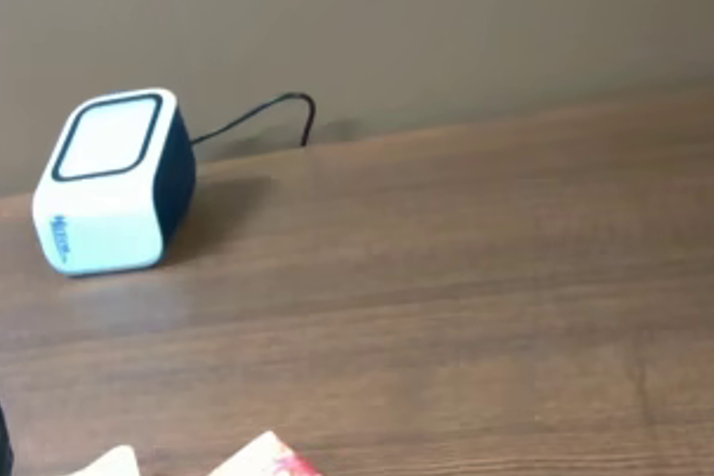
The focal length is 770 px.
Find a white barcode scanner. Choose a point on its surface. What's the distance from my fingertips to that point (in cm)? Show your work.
Where the fingertips would meet: pixel (375, 429), depth ~ 9.5 cm
White barcode scanner: pixel (114, 189), depth ~ 50.4 cm
Ahead = object depth - fingertip depth = 50.4 - 9.5 = 40.9 cm
Right of the fingertips ~ -17.3 cm
Down from the fingertips ~ -0.8 cm
Total distance = sqrt(ahead**2 + right**2 + down**2) = sqrt(40.9**2 + (-17.3)**2 + (-0.8)**2) = 44.4 cm
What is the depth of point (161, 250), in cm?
51.5
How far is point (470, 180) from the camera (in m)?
0.538
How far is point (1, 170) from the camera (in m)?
0.690
